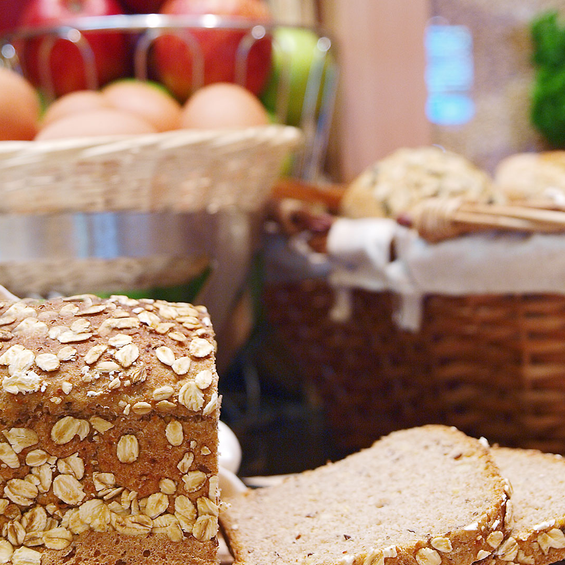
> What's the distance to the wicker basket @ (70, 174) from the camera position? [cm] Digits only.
41.6
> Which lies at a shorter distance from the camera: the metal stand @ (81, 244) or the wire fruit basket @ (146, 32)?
metal stand
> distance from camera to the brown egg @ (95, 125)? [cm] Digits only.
43.6
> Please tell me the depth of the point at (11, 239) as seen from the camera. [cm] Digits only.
42.4
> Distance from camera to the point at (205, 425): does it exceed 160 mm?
Yes.
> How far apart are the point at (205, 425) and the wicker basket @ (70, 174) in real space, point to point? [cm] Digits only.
16.6
